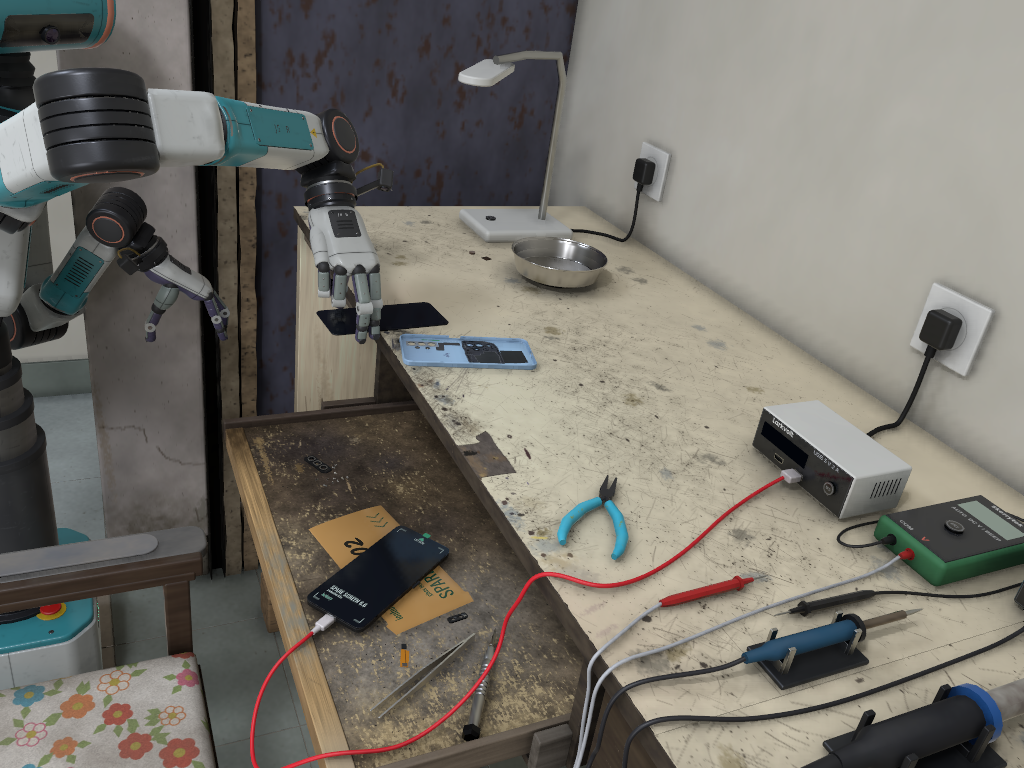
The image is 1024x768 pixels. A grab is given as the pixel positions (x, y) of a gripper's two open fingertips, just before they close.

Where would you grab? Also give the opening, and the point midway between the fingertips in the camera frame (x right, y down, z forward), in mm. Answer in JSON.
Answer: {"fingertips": [[414, 665], [440, 684]], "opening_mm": 34, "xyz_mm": [-81, 278, 830]}

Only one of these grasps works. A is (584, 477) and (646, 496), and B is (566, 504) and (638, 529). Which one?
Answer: B

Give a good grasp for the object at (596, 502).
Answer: [[564, 505], [634, 524]]

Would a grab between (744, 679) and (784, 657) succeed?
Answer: No

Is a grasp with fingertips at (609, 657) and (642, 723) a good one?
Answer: No

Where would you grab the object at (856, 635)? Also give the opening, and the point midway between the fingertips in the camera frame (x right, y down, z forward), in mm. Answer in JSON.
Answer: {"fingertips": [[748, 638], [826, 685]], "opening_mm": 65, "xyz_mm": [211, 213, 668]}

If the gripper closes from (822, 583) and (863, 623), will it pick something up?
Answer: Yes

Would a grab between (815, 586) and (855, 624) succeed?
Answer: Yes

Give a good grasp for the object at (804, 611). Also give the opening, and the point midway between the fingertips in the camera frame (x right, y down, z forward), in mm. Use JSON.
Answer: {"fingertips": [[827, 591], [851, 616]], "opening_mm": 31, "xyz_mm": [280, 189, 745]}

